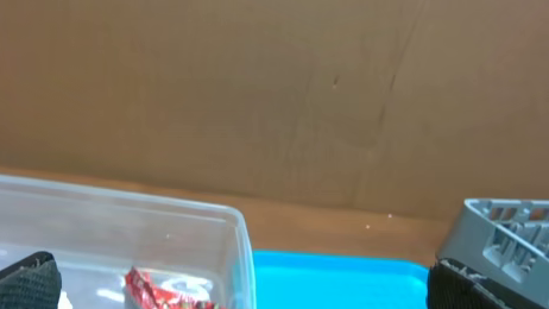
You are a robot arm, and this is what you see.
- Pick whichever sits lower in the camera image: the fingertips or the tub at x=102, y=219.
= The fingertips
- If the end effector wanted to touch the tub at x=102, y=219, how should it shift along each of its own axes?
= Left: 15.7 centimetres, then down: 19.5 centimetres, then forward: 27.0 centimetres
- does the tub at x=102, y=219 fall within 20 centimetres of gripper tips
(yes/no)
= No
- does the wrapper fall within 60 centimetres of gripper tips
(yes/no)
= Yes
